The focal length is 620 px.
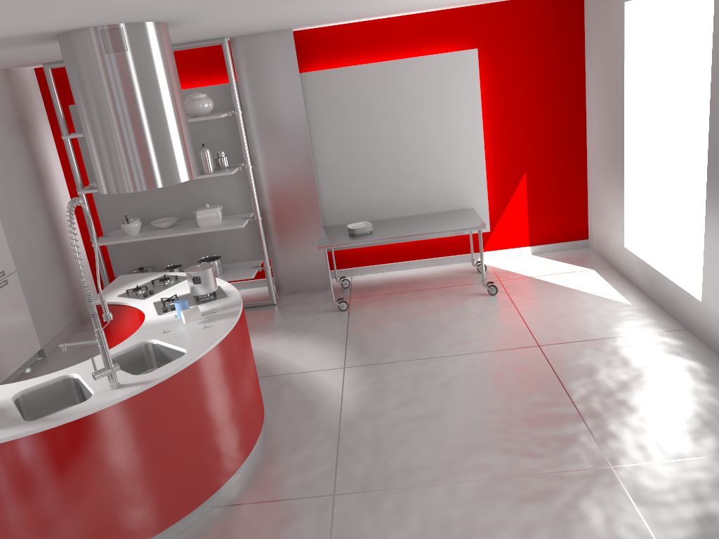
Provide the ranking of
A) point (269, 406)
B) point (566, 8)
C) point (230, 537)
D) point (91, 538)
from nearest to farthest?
point (91, 538) → point (230, 537) → point (269, 406) → point (566, 8)

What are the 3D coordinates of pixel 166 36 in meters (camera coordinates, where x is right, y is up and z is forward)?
(-1.17, 1.42, 3.79)

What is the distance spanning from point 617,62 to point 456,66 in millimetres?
1428

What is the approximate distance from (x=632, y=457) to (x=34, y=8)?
361cm

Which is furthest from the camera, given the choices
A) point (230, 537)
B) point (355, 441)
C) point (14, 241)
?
point (14, 241)

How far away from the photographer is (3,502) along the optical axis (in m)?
2.77

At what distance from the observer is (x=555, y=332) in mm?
4936

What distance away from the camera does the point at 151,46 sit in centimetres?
366

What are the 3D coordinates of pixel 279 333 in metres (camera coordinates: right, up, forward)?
(-0.72, -0.58, 5.66)

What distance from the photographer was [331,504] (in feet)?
11.0

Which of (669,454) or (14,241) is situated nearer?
(669,454)

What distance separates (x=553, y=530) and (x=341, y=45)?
485cm

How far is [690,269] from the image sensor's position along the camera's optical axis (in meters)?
5.02

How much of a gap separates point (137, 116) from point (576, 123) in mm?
4479

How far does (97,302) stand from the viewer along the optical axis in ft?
14.3

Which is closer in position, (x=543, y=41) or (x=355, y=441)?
(x=355, y=441)

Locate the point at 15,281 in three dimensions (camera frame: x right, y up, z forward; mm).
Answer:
(-3068, -103, 5547)

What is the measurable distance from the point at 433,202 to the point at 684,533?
13.3ft

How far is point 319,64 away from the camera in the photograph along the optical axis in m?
6.23

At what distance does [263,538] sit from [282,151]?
3.92 metres

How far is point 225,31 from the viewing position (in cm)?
510

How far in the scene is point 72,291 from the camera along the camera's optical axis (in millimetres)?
6511

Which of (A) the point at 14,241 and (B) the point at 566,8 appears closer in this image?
(A) the point at 14,241
